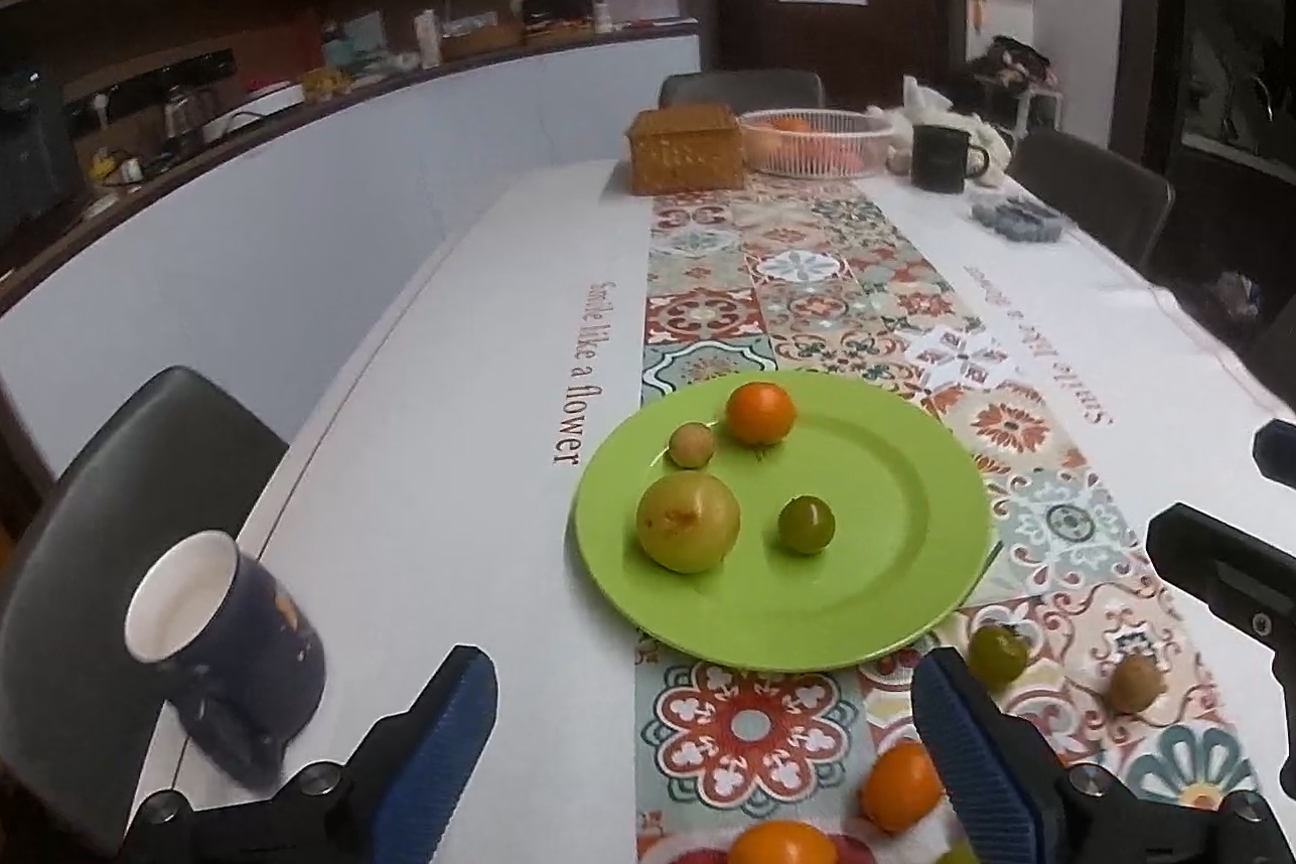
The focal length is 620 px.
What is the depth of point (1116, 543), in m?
0.302
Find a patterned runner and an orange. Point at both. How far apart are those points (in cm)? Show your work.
Patterned runner: pixel (793, 280), depth ≈ 56.4 cm
Orange: pixel (759, 413), depth ≈ 34.8 cm
Gap in the image plane ≈ 16.5 cm
Depth gap = 56.4 − 34.8 = 21.6 cm
Total distance = √(gap in the image plane² + depth gap²) = √(16.5² + 21.6²) = 27.2 cm
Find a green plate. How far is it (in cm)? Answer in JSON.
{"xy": [893, 501], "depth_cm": 33.3}
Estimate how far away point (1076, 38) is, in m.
1.359
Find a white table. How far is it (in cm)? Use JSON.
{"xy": [470, 451], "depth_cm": 40.3}
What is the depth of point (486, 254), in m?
0.696
